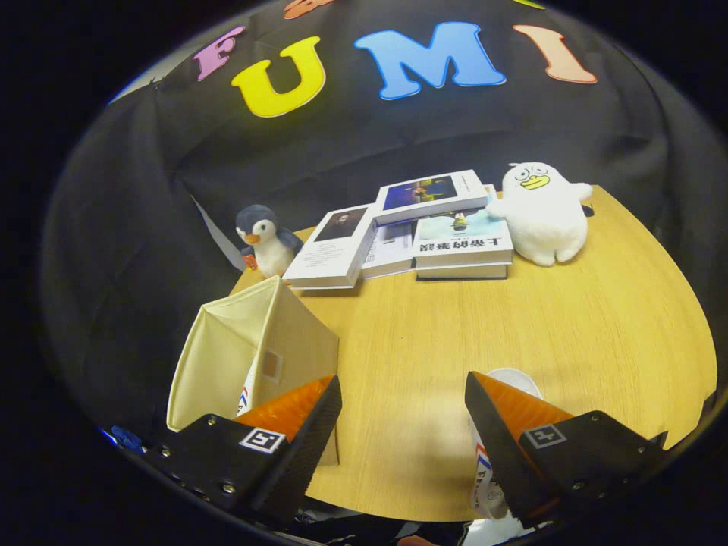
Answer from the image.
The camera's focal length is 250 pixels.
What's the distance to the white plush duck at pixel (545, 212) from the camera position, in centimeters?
30.6cm.
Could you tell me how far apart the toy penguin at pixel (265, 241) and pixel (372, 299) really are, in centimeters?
30.7cm.
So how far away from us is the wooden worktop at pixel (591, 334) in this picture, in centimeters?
23.4cm.
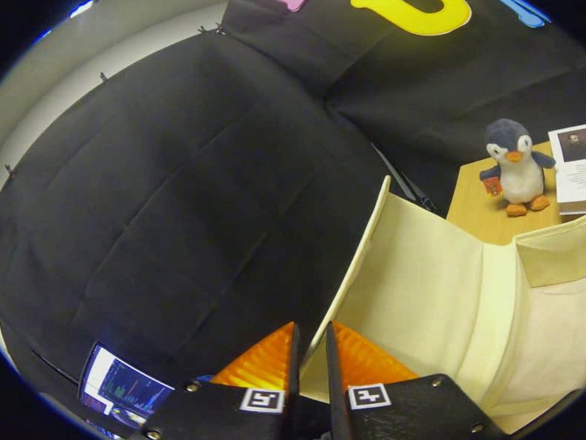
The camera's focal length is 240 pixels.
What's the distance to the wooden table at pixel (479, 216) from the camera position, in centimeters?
49.9cm.
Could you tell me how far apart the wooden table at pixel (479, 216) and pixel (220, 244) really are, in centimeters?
72.2cm.
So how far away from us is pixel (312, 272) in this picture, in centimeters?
79.4cm.
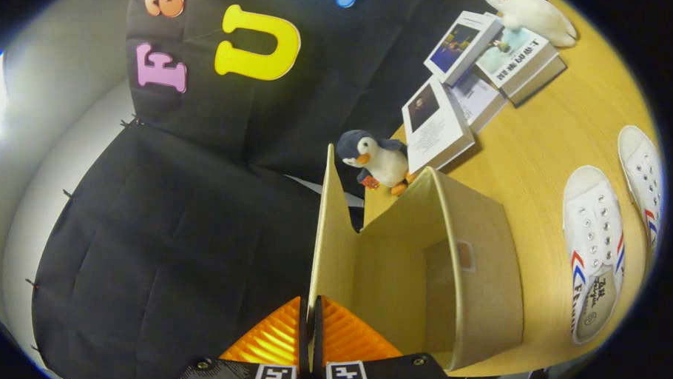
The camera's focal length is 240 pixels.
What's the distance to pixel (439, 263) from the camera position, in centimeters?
40.2cm.
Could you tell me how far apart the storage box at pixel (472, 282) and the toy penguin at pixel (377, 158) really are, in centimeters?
46.3cm.
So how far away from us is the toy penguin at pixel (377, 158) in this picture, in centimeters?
60.6cm.
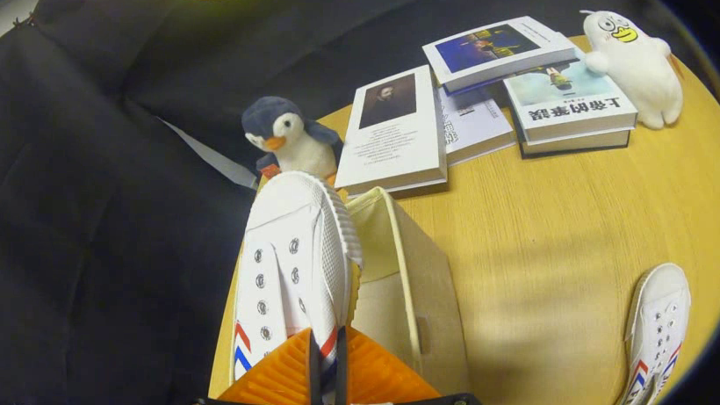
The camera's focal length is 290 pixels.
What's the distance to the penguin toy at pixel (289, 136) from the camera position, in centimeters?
45.5cm.
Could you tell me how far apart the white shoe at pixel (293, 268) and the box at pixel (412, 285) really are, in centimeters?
8.5cm.
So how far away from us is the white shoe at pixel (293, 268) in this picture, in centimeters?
14.3cm.
